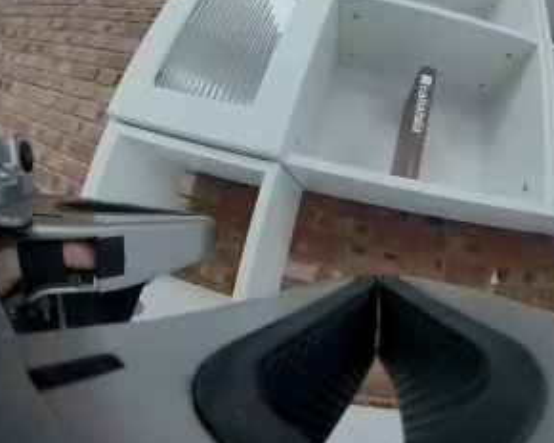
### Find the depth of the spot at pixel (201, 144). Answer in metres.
The spot at pixel (201, 144) sits about 0.416 metres away.

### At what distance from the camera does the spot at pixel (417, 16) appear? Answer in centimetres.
37.5 centimetres from the camera.

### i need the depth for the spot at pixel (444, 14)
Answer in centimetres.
Around 34.5 centimetres.

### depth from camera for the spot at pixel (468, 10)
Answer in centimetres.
53.5 centimetres or so.

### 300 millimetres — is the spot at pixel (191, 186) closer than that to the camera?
no

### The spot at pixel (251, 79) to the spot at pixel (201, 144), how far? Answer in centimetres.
Straight line: 11.8 centimetres.

